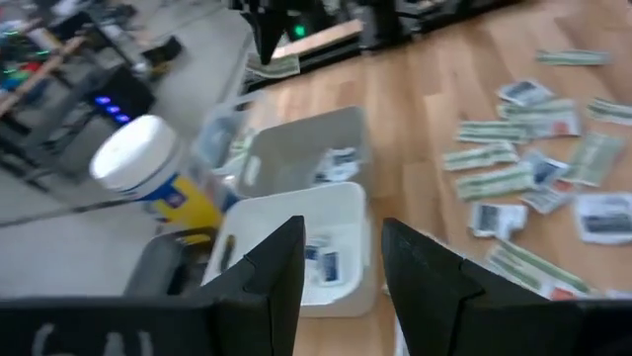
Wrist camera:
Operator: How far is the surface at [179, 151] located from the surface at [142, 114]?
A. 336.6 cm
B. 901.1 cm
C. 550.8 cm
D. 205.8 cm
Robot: A
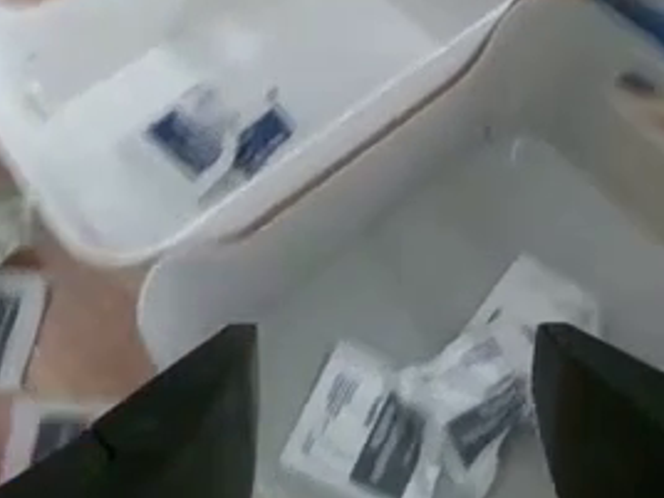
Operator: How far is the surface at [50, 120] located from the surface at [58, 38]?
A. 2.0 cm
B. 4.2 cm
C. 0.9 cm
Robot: B
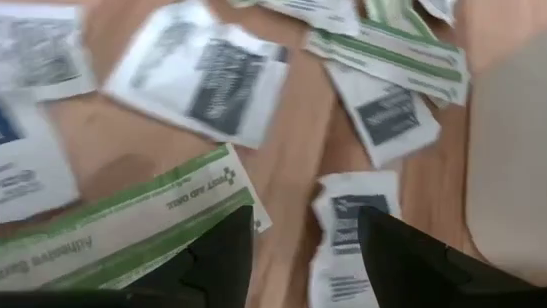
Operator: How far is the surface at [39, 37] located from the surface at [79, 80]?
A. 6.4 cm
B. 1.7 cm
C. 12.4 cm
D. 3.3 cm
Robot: B
